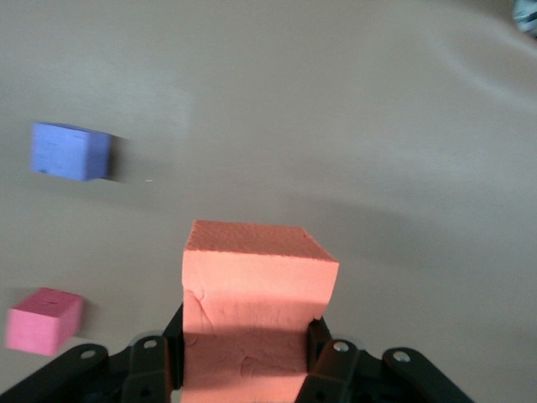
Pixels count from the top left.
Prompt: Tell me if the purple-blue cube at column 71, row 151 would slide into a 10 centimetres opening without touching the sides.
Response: yes

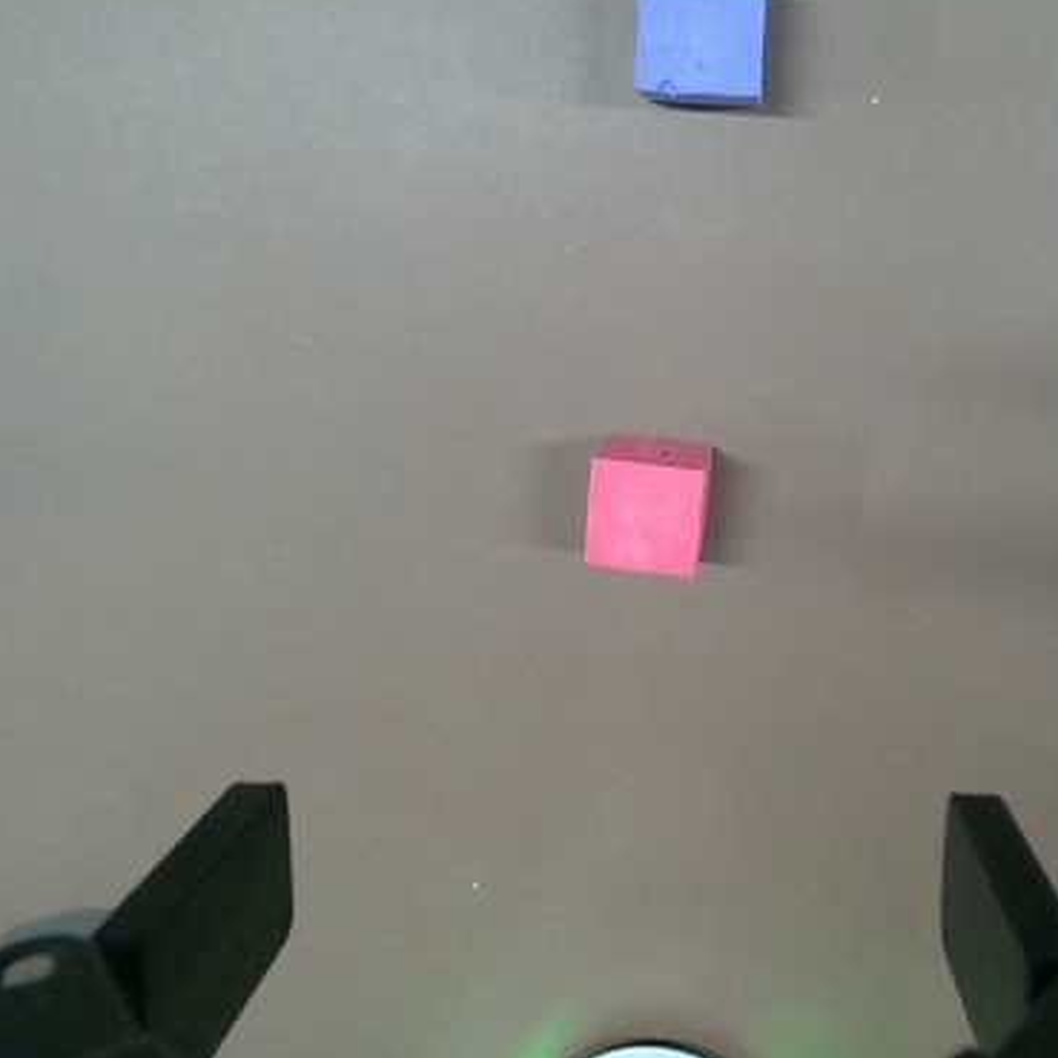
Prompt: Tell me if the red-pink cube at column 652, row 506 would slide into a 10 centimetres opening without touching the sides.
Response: yes

